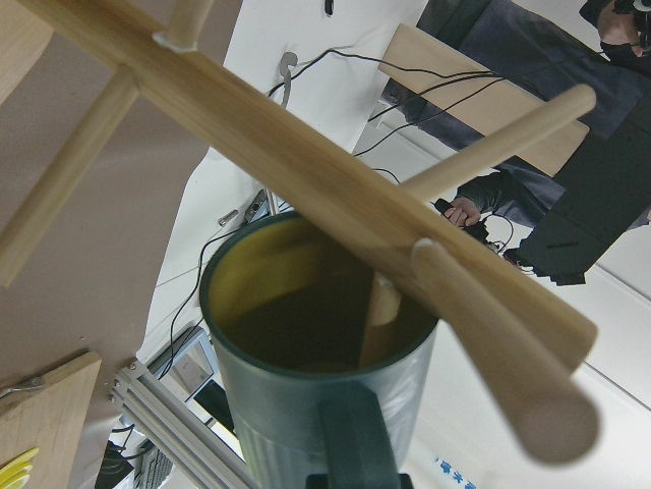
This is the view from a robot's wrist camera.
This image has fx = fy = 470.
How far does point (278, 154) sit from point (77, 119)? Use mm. 234 mm.
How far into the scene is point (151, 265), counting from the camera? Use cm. 50.2 cm.
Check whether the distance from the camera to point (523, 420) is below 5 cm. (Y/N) N.
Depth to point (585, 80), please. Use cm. 113.7 cm.
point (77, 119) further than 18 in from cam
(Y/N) N.
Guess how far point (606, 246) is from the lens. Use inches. 33.1 in.
